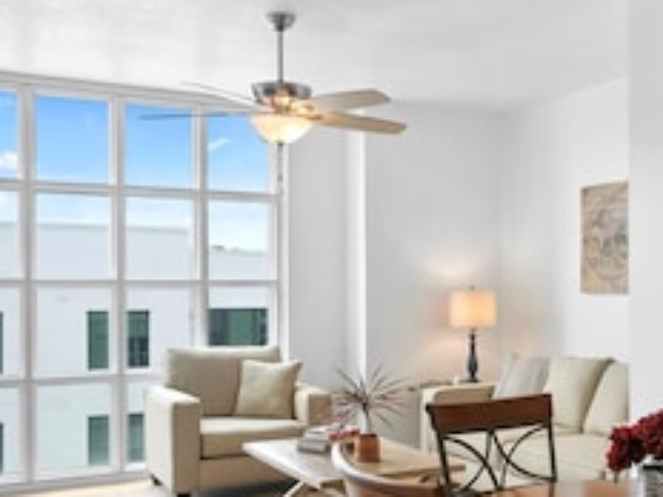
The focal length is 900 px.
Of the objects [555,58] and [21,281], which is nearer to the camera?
[555,58]

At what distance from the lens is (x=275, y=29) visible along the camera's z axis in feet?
16.1

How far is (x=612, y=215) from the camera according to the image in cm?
576

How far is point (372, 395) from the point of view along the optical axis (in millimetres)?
6598

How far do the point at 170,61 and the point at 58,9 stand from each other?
104 cm

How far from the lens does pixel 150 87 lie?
6.61 metres

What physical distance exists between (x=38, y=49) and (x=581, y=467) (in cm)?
387

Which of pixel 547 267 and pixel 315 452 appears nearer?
pixel 315 452

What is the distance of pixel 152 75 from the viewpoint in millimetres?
6183

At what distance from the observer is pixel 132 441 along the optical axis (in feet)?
21.4

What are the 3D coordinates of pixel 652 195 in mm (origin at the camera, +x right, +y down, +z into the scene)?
(1402, -233, 3737)

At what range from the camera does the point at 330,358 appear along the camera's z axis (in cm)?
701

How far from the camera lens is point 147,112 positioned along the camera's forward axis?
6.73 meters

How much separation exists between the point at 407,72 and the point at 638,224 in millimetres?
2478

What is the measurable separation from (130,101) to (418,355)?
274 cm

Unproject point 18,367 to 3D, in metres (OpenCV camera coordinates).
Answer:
(-1.99, 0.80, 6.36)

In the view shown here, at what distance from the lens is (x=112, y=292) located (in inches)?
260

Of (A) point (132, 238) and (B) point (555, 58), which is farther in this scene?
(A) point (132, 238)

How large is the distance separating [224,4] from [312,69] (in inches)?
52.9

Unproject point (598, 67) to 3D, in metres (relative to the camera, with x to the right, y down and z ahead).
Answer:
(1.69, -1.15, 5.51)

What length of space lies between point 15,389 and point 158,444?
1.21 metres
